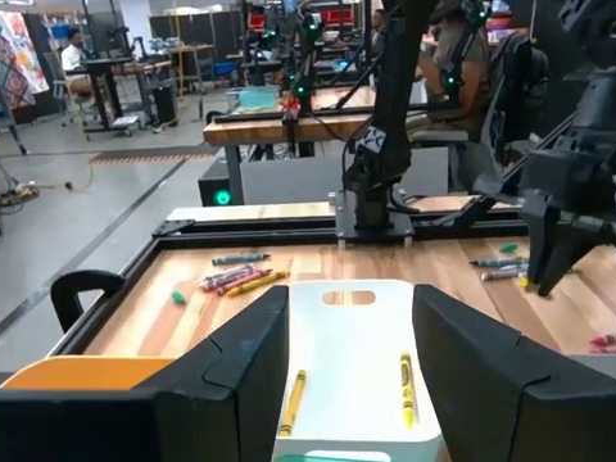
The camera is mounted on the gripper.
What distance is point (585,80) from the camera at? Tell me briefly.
The camera's distance to point (585,80) comes out to 37.4 centimetres.
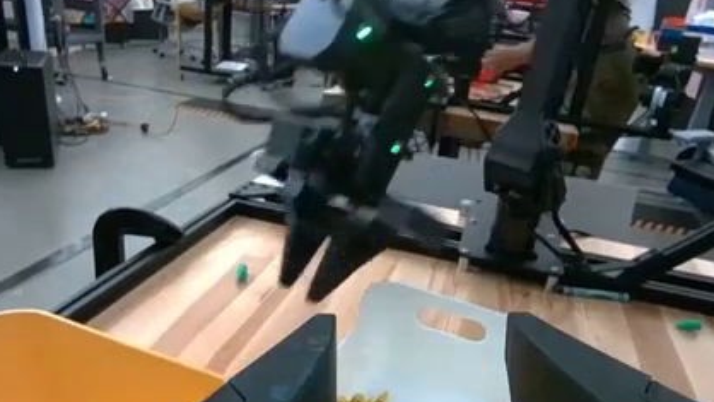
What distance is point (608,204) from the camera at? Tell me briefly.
The camera's distance to point (608,204) comes out to 157.8 centimetres.
